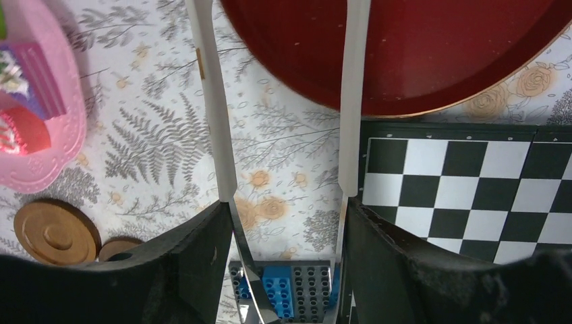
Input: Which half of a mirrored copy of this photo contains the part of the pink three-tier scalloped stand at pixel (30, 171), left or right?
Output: Right
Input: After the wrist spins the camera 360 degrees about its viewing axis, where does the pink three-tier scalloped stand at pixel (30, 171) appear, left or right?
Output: Left
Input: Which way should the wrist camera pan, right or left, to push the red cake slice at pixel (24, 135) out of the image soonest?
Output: Right
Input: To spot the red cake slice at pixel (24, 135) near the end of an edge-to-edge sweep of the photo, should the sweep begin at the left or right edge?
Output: Right
